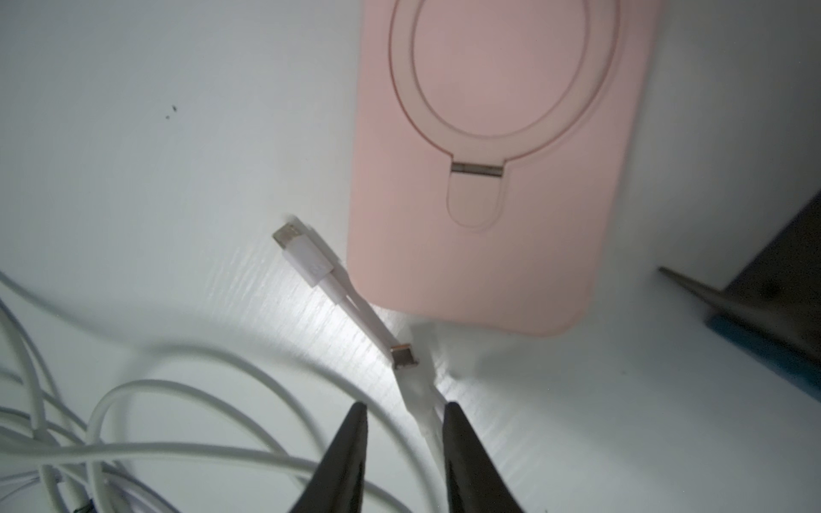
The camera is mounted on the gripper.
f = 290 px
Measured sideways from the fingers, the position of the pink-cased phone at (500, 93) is 26 millimeters to the right.
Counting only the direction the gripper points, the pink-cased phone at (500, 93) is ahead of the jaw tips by 27 millimeters.
